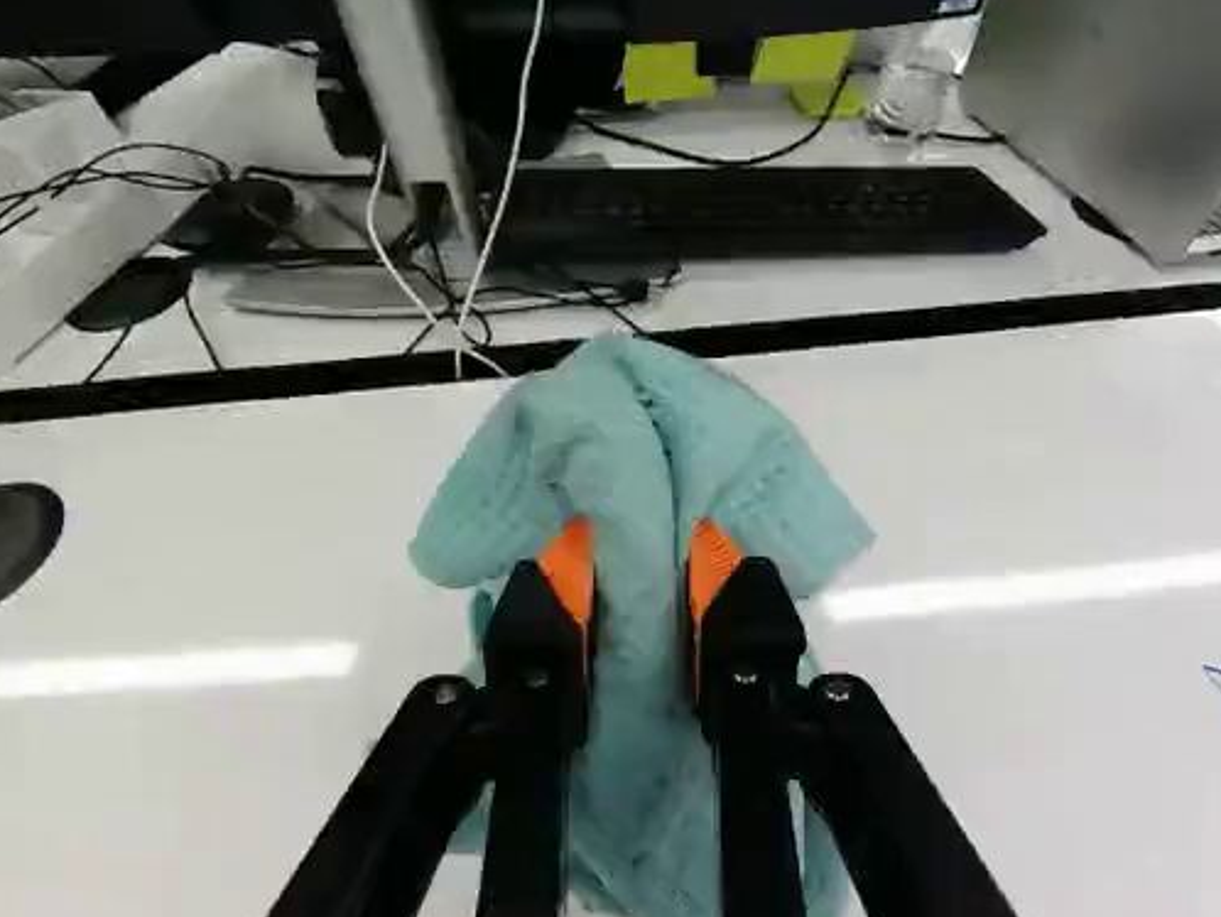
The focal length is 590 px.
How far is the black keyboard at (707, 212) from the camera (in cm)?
48.1
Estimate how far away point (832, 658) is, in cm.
28.4
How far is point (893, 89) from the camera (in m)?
0.52
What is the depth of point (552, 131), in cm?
58.3
